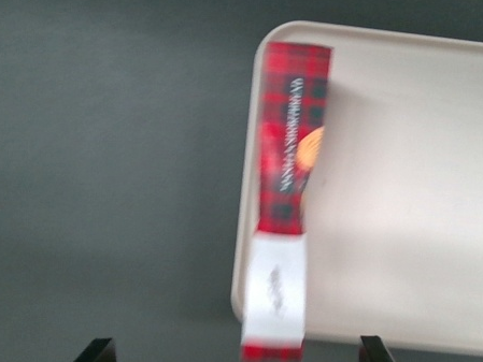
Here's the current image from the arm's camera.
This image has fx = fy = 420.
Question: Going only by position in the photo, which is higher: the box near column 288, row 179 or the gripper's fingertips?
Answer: The box near column 288, row 179 is higher in the photo.

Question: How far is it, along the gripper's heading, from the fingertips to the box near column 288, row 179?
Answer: 12.8 cm in the pointing direction.

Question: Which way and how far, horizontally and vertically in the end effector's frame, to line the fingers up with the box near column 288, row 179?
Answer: It's 2.9 cm right and 5.0 cm up.

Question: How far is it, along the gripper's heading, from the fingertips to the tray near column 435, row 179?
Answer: 21.1 cm in the pointing direction.

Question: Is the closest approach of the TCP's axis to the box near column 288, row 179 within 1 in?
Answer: No

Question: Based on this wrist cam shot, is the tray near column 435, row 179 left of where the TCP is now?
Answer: No

